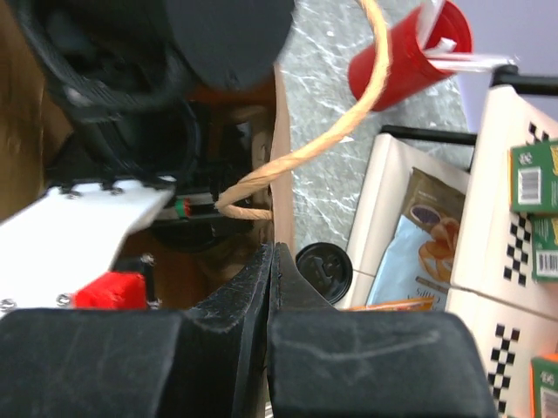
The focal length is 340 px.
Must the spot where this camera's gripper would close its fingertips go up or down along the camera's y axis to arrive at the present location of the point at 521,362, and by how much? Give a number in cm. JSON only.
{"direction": "down", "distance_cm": 14.7}

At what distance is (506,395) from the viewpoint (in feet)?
1.144

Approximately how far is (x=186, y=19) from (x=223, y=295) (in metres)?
0.072

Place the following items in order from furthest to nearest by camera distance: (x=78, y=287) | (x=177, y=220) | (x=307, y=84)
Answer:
1. (x=307, y=84)
2. (x=177, y=220)
3. (x=78, y=287)

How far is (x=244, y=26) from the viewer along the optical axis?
3.92 inches

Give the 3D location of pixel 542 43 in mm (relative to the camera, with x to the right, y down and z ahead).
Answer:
(414, -264, 546)

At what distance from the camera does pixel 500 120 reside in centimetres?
37.1

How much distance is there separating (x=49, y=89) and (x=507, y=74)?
1.436ft

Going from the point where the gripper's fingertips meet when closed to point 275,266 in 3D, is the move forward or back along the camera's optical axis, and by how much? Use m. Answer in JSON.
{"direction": "back", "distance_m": 0.037}

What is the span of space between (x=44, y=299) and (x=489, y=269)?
14.74 inches

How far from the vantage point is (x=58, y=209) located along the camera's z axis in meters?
0.145

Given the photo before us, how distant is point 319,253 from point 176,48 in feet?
1.426

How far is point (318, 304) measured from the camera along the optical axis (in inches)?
3.20

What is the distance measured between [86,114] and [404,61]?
428 millimetres

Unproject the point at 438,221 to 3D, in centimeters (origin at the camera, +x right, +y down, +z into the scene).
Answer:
(24.1, 2.3, 53.9)

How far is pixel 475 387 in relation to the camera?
0.030 metres

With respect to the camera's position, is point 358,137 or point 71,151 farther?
point 358,137

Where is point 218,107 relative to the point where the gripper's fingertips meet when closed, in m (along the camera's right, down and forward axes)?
(-0.036, -0.080, 0.062)

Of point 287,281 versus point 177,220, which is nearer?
point 287,281

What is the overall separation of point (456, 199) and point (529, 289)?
0.736 ft

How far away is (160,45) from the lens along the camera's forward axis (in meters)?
0.097

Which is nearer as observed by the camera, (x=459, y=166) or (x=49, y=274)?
(x=49, y=274)

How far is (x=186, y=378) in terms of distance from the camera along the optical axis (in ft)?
0.122

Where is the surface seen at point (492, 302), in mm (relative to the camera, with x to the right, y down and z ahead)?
(210, 97, 346)

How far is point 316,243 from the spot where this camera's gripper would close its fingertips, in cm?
36.0

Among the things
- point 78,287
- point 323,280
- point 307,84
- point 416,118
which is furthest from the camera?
point 416,118

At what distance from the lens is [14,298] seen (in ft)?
0.387
